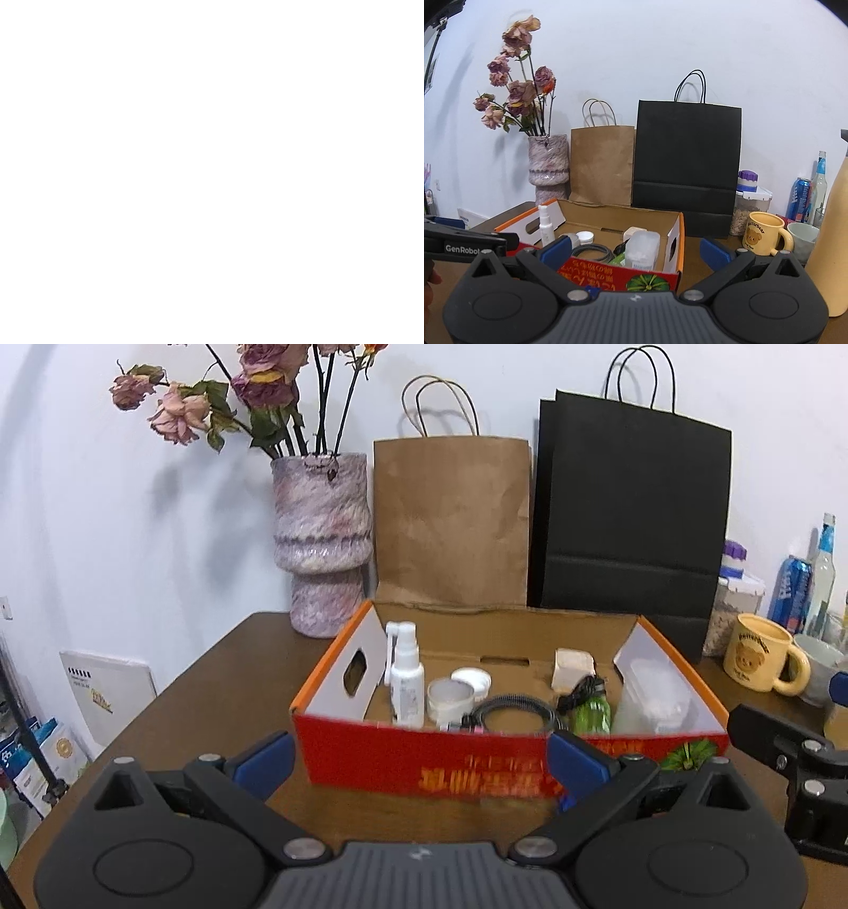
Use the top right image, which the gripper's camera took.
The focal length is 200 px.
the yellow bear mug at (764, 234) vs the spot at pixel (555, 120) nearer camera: The yellow bear mug at (764, 234).
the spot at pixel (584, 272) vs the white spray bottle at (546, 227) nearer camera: The spot at pixel (584, 272).
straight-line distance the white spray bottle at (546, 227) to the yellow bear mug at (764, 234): 46.3 centimeters.
